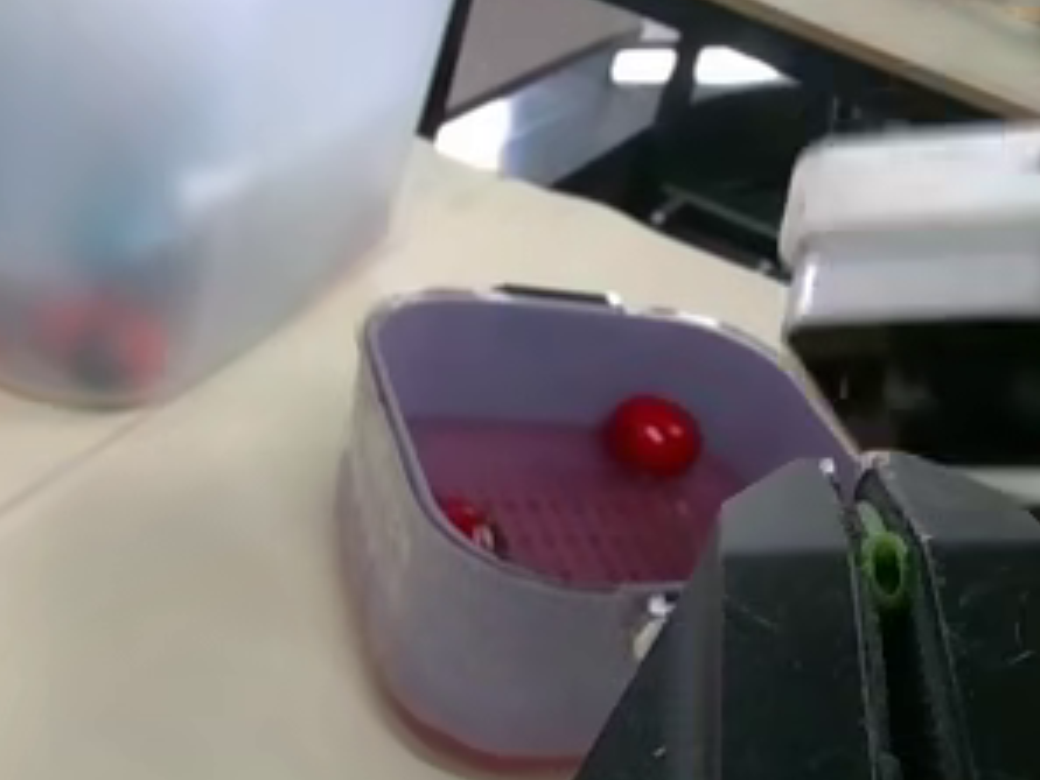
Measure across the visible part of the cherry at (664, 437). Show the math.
True span ≈ 3.3 cm
Edges: (600, 437), (702, 437)
Span in pixels = 702 - 600 = 102 px
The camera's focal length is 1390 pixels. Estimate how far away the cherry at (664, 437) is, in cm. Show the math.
Distance from the camera = focal length * true span / span in pixels = 1390 * 3.3 / 102 = 45.0 cm
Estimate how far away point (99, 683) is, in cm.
35.5
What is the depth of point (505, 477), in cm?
44.1
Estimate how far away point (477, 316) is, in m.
0.439
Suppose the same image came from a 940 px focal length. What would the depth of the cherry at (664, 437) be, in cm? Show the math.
Distance from the camera = focal length * true span / span in pixels = 940 * 3.3 / 102 = 30.4 cm
